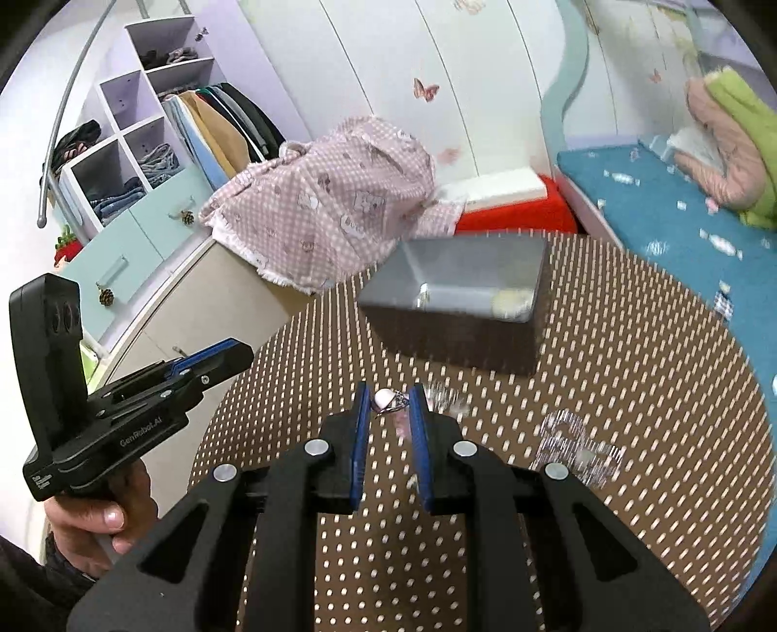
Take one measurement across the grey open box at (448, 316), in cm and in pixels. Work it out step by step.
Physical size ≈ 11.4 cm
Opposite edges: (443, 363), (459, 235)
Size in the image = √((459 − 443)² + (363 − 235)²) = 129 px
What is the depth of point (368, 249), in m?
0.89
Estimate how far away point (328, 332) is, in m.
0.35
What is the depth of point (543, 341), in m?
0.23
